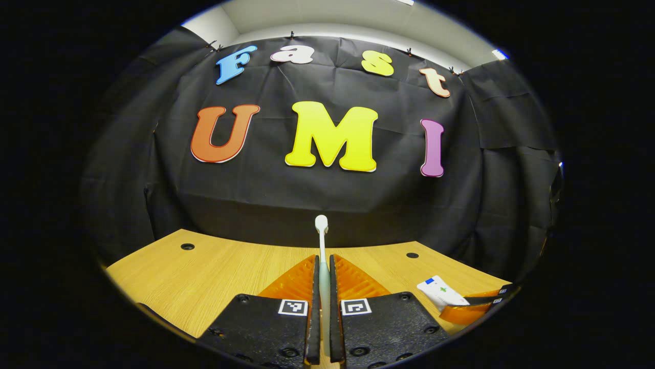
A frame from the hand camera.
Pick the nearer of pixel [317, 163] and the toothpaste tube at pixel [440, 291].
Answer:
the toothpaste tube at pixel [440, 291]
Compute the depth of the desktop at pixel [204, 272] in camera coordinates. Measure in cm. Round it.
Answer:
~29 centimeters
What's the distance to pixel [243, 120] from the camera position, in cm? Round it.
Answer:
~55 centimeters
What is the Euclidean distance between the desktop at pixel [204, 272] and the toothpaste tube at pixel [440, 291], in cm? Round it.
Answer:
~63 centimeters
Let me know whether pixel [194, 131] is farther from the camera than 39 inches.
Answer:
no
